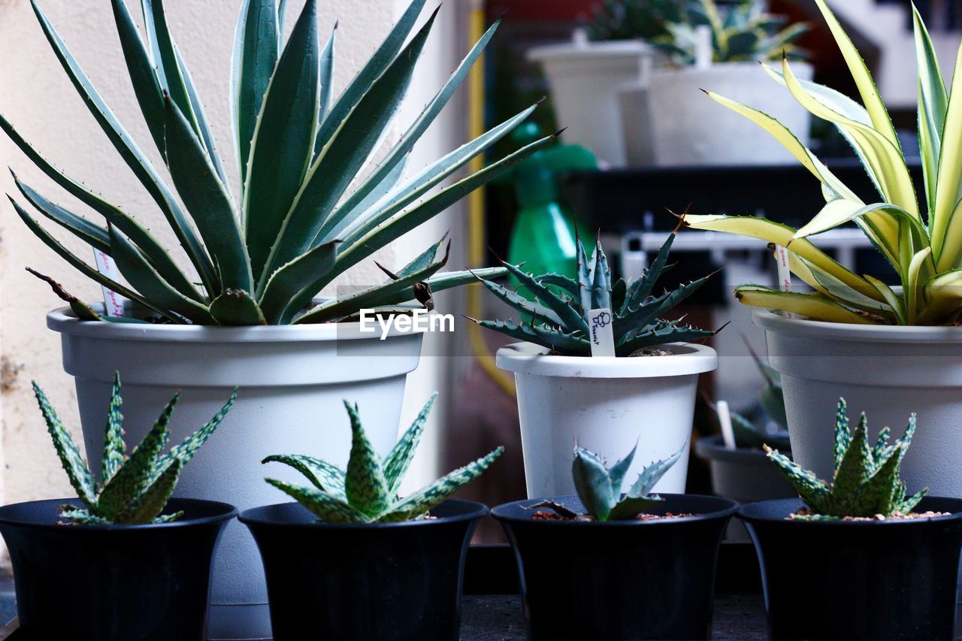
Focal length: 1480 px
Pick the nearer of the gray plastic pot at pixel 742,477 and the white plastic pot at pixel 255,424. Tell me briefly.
The white plastic pot, I think.
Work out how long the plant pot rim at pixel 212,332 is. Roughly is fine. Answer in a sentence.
It's about 234 mm long.
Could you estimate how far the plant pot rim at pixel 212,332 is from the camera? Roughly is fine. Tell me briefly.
Maybe 919 mm.
